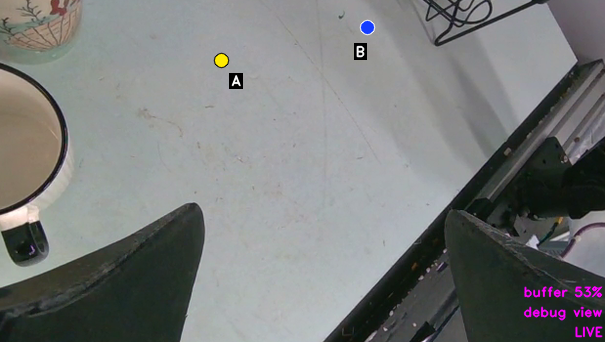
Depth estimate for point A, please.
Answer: 39.9 centimetres
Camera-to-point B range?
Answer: 47.6 centimetres
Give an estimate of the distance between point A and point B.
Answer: 17.8 centimetres
